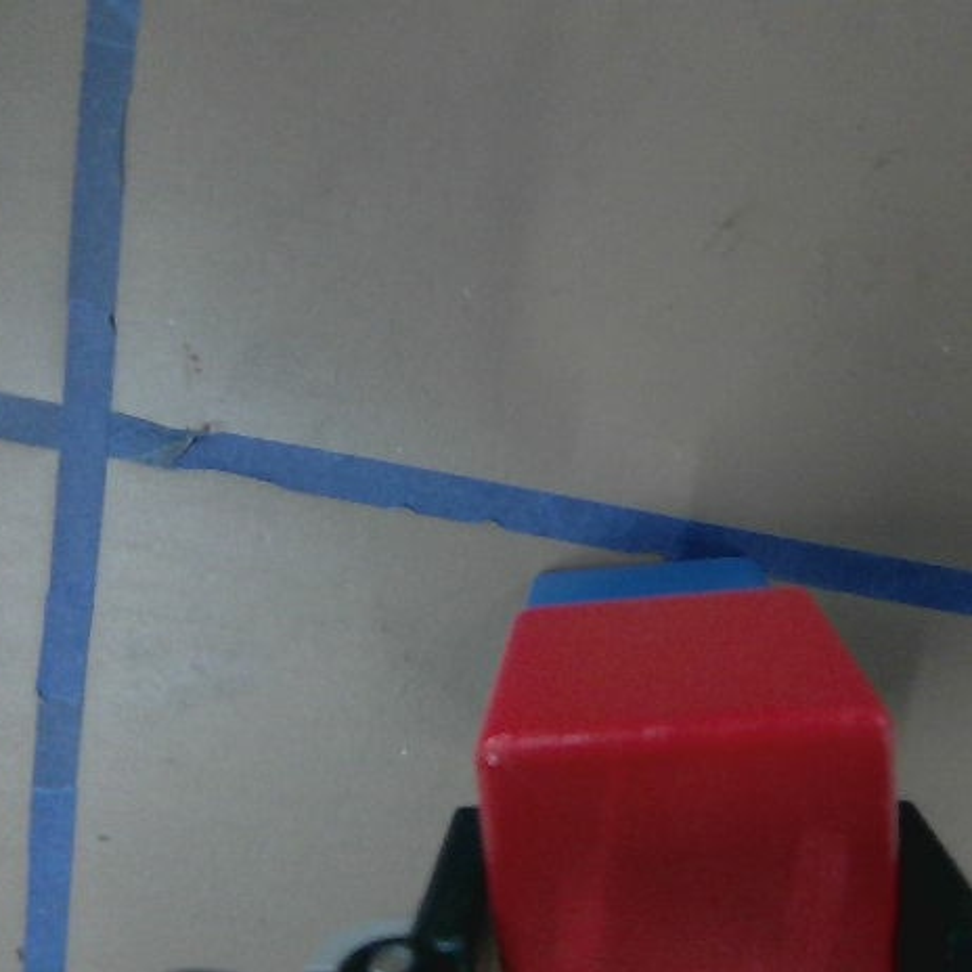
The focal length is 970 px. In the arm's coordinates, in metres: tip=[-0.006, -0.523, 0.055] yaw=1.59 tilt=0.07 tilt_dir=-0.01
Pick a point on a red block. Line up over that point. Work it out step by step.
Red block: at (686, 776)
Where the gripper would land: (683, 860)
Error right in the picture ≈ -0.002 m
Error up in the picture ≈ 0.029 m
Picture right, in the arm's axes = (cos(yaw), sin(yaw)) = (cos(1.59), sin(1.59)) = (-0.019, 1.000)
Picture up, in the arm's axes = (-sin(yaw), cos(yaw)) = (-1.000, -0.019)
Move = error right × picture right + error up × picture up = -0.002 × (-0.019, 1.000) + 0.029 × (-1.000, -0.019) = (-0.029, -0.003) m
Goal = tip + move = (-0.006, -0.523) + (-0.029, -0.003) = (-0.035, -0.526) m
Distance to move = √((-0.029)² + (-0.003)²) = 0.029 m
Lined up to begin with (within 0.02 m)? 0.029 ≥ 0.02, so no
